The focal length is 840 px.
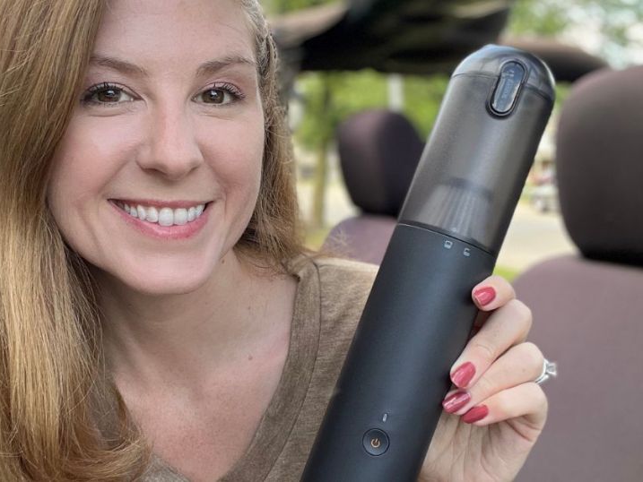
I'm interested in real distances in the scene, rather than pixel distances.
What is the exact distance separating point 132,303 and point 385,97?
7.83 m

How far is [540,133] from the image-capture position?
67 centimetres

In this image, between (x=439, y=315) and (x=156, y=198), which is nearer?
(x=439, y=315)

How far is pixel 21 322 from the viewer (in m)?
0.90

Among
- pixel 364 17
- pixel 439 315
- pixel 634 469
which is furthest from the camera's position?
pixel 364 17

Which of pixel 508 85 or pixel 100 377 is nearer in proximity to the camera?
pixel 508 85

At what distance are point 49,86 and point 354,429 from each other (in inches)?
16.8

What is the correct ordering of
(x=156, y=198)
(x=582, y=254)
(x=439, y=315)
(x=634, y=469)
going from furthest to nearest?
(x=582, y=254) > (x=634, y=469) > (x=156, y=198) > (x=439, y=315)

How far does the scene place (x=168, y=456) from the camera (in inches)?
40.6

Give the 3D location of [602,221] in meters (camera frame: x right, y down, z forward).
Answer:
(0.53, -0.04, 1.63)

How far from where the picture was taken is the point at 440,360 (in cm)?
65

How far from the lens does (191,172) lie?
2.75 ft

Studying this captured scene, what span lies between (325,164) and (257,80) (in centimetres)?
813

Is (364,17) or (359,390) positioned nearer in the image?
(359,390)

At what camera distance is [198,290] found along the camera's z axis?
105cm

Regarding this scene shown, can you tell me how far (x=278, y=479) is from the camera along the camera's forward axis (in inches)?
39.2

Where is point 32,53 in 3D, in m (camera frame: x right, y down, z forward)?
(-0.28, -0.18, 0.79)

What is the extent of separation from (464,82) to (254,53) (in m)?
0.33

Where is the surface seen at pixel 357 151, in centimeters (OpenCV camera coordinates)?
(11, -27, 258)

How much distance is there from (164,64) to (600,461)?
1.03m

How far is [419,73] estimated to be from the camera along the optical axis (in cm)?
451

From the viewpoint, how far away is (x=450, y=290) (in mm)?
645

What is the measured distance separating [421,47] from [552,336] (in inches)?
112
